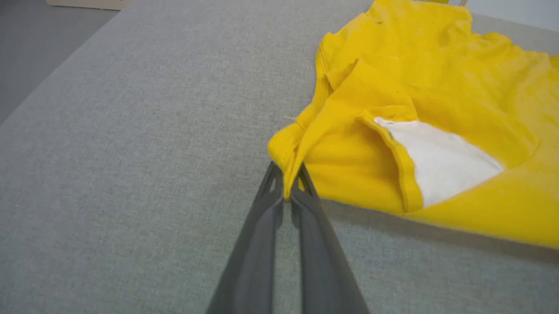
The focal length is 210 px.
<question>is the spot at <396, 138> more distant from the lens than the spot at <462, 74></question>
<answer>No.</answer>
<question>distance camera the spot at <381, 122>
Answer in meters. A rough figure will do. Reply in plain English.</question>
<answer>The spot at <381, 122> is at a depth of 0.16 meters.</answer>
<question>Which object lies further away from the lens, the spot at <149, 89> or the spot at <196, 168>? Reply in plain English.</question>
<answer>In terms of distance to the camera, between the spot at <149, 89> and the spot at <196, 168> the larger belongs to the spot at <149, 89>.</answer>
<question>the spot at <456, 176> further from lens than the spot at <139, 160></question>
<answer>No.</answer>
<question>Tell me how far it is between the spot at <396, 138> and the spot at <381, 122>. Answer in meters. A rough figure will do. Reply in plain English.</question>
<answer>Taking depth into account, the spot at <396, 138> and the spot at <381, 122> are 0.02 meters apart.</answer>
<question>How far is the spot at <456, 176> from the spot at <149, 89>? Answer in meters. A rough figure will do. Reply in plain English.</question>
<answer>A straight line from the spot at <456, 176> to the spot at <149, 89> would be 0.26 meters long.</answer>
